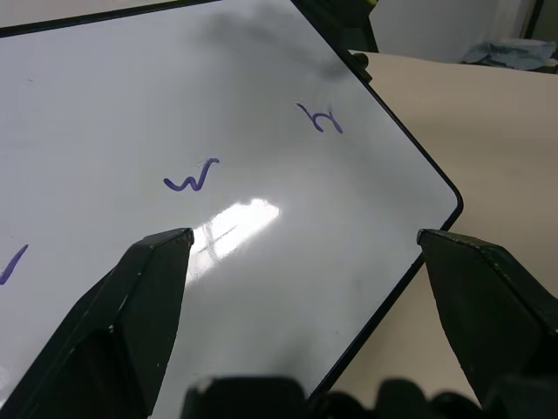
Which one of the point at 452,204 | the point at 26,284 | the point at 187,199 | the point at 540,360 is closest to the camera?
the point at 540,360

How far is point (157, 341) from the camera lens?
76 millimetres

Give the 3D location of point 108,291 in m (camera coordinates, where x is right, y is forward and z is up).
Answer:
(-0.032, 0.065, -0.015)

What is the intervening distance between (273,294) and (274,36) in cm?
17.0

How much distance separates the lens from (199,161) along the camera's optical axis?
0.540ft

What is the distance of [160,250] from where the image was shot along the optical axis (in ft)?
0.259

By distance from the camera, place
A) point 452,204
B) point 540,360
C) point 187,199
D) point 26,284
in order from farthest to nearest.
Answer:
point 452,204 → point 187,199 → point 26,284 → point 540,360

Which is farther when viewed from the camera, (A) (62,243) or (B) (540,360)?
(A) (62,243)

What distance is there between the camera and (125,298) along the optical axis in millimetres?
63

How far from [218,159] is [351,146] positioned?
0.291 feet

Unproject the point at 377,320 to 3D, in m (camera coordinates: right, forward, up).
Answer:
(0.048, 0.168, -0.053)

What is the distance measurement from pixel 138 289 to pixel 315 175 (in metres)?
0.139

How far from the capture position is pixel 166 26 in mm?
189

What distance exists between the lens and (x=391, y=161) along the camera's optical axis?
0.737 ft

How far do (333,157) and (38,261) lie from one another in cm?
15.2

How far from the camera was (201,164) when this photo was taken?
0.540 feet

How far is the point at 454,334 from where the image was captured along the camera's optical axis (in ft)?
0.280

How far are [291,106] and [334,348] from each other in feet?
0.449

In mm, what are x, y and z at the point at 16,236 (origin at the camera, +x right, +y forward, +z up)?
(-93, 120, -9)

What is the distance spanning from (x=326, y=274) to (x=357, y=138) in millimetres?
98

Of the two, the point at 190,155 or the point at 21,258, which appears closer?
the point at 21,258

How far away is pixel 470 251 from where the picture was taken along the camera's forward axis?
0.079 metres
